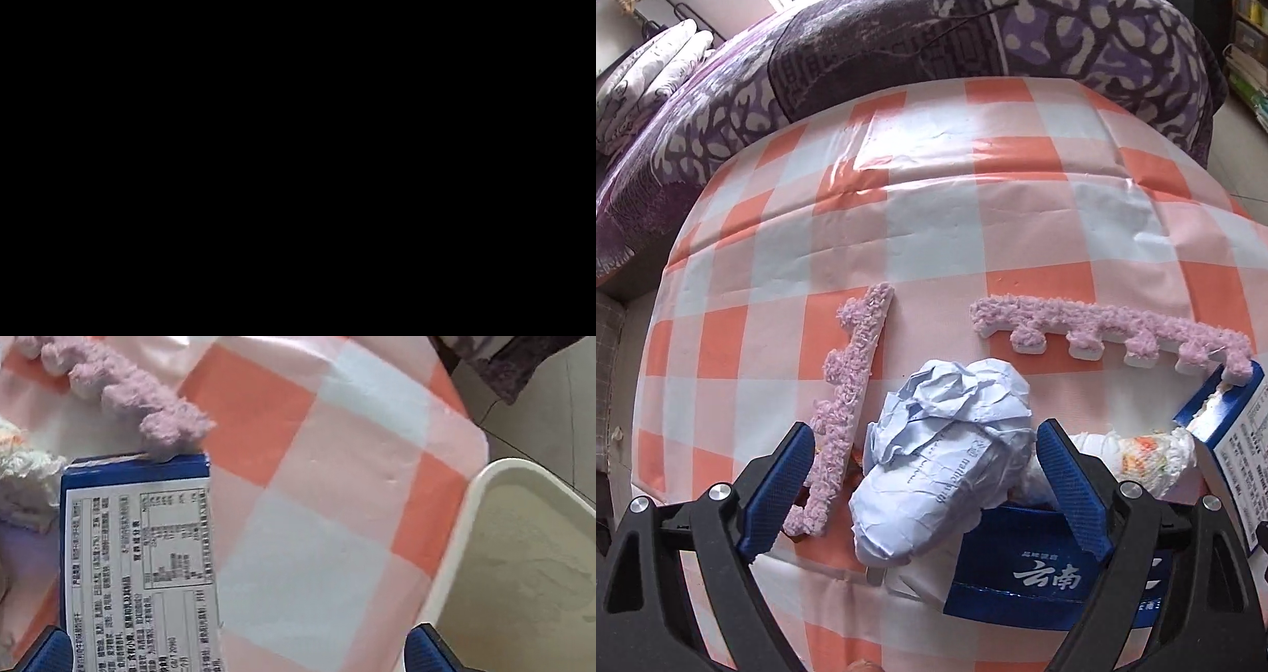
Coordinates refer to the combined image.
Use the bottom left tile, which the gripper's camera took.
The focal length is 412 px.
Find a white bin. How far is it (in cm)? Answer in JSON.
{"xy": [541, 648], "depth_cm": 28.1}
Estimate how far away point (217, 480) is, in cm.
16.7
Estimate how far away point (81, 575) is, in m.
0.126
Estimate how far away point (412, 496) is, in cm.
16.9
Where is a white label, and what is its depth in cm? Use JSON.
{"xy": [142, 589], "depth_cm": 13.0}
